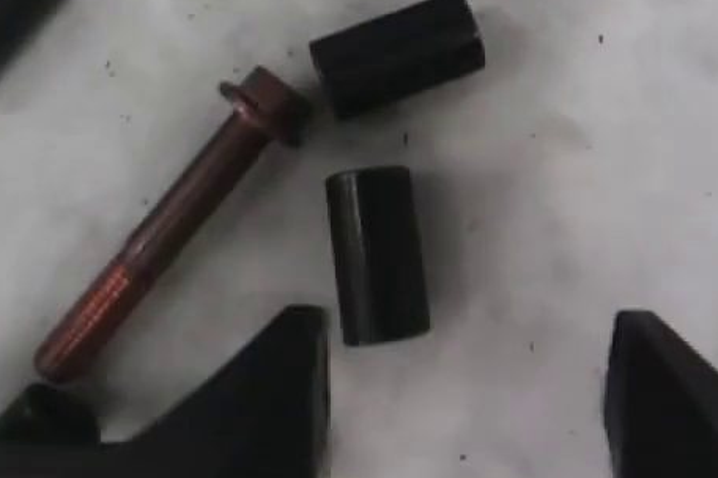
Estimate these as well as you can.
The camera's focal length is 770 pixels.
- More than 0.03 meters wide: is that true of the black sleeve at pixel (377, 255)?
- No.
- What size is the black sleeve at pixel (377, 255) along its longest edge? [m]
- Approximately 0.034 meters.
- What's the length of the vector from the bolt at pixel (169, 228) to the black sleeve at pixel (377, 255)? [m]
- Approximately 0.043 meters.
